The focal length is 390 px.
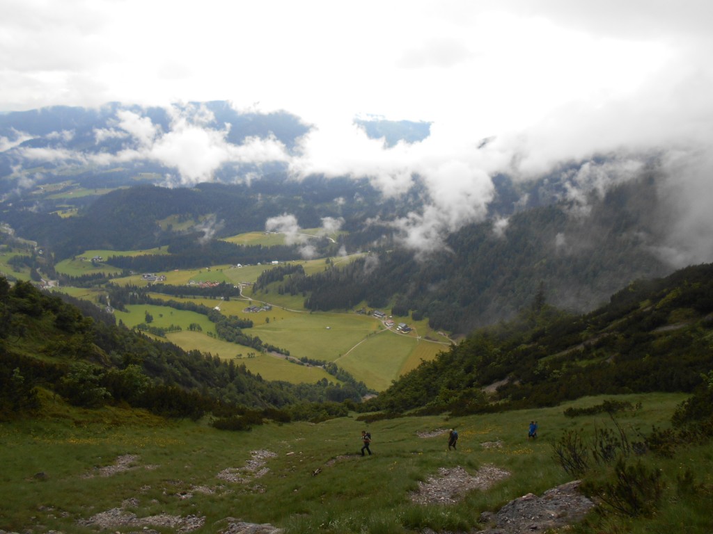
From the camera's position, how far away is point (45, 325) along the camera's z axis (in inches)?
2158

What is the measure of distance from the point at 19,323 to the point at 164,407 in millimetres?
25856

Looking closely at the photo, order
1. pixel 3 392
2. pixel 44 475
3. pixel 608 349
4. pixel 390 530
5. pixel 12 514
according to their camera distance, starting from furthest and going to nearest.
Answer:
1. pixel 608 349
2. pixel 3 392
3. pixel 44 475
4. pixel 12 514
5. pixel 390 530

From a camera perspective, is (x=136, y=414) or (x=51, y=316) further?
(x=51, y=316)

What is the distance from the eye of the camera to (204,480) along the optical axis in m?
25.5

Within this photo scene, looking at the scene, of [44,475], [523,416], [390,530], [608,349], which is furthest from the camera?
[608,349]

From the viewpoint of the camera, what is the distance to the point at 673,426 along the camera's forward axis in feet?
61.9

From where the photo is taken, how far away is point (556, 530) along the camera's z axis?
10.6 m

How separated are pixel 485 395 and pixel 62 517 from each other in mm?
48875

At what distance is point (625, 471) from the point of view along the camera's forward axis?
1195cm

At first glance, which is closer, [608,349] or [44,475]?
[44,475]

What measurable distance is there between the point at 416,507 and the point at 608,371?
1438 inches

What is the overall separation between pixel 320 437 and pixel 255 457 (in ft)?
41.3

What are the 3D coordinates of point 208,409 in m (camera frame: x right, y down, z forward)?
(-16.89, 16.26, 44.81)

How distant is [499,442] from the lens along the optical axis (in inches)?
1138

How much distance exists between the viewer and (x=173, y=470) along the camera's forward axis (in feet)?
86.5

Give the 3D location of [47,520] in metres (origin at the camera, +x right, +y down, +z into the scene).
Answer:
(-13.65, 11.22, 17.34)

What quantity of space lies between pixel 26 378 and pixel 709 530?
137ft

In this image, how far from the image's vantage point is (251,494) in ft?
75.0

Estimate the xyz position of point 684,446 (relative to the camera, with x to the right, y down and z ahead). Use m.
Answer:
(11.91, 6.53, 14.23)

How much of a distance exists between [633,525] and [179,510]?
66.0 ft

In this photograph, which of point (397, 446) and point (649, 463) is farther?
point (397, 446)

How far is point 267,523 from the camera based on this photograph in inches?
627
